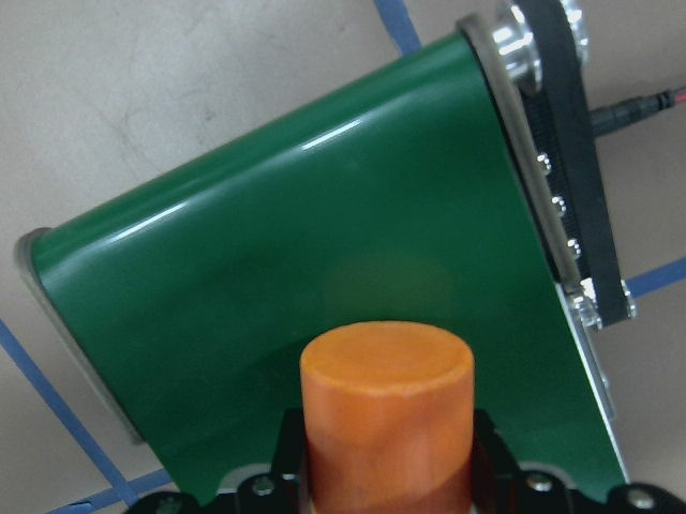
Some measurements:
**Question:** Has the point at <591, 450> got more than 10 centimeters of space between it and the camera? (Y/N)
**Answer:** Y.

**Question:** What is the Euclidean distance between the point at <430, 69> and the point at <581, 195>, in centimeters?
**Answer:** 6.1 centimeters.

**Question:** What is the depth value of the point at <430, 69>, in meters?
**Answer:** 0.133 meters.

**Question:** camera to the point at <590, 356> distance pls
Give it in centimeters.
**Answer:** 16.7 centimeters.

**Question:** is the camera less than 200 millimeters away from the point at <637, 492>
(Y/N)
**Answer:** Y.

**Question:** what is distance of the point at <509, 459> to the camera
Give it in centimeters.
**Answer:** 12.2 centimeters.

